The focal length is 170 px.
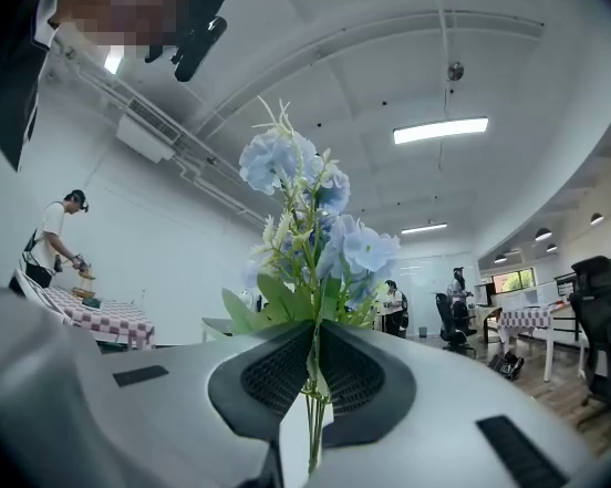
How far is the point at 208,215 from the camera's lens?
322.4 centimetres

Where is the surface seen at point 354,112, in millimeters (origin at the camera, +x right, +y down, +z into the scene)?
(732, -2038, 2097)

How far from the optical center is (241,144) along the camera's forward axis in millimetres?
2777

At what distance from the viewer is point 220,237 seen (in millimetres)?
3418

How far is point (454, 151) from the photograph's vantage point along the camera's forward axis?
229.9 centimetres

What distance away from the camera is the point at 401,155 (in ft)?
9.054

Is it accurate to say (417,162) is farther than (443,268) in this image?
No

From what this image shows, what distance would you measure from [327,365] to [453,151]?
4.085 meters

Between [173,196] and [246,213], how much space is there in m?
1.523

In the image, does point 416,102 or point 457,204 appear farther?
point 457,204

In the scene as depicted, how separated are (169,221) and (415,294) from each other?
20.704 feet

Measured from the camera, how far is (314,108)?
2107 mm

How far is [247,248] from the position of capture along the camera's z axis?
3971 millimetres

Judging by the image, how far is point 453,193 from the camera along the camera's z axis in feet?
11.276

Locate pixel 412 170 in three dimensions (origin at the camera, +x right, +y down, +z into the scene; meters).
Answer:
(2.345, -1.615, 3.084)

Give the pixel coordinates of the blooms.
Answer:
[334,189]

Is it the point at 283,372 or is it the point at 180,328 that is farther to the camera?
the point at 180,328

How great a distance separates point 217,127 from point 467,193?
5.951 meters
